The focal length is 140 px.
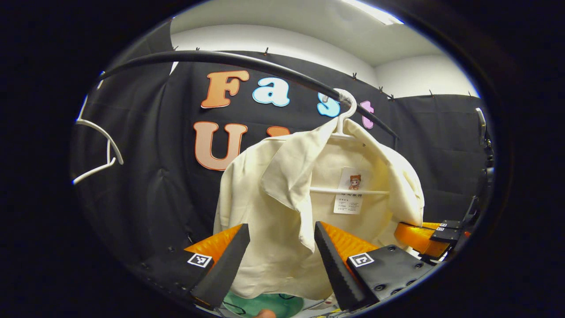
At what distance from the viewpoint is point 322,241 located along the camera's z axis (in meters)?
0.105

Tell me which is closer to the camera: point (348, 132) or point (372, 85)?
point (348, 132)

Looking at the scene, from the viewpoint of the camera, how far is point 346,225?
7.48 inches

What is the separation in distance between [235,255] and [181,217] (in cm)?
98.5

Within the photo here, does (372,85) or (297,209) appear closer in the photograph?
(297,209)

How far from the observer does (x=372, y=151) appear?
0.589ft

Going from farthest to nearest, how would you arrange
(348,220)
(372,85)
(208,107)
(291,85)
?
(372,85)
(291,85)
(208,107)
(348,220)

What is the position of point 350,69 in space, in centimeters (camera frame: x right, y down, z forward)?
(65.6, -100.0, 97.7)

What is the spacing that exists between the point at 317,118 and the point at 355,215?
2.606ft

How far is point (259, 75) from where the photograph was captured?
771 mm

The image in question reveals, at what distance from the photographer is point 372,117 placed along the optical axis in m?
0.287

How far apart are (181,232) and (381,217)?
1098mm

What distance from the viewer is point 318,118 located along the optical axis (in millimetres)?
860

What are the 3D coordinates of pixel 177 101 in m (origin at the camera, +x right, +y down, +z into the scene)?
(-0.702, -0.443, 0.663)

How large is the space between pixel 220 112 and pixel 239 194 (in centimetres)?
70.4

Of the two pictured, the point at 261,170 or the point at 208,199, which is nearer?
the point at 261,170

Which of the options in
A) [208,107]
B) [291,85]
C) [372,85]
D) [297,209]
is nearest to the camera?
[297,209]

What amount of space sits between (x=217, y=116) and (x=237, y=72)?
384 millimetres

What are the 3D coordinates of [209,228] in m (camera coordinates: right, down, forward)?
(-0.537, 0.560, 0.813)

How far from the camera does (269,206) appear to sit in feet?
0.671

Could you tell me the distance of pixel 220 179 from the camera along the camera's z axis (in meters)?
0.774

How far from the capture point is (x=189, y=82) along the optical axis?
0.654 metres

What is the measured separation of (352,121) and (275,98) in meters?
0.730
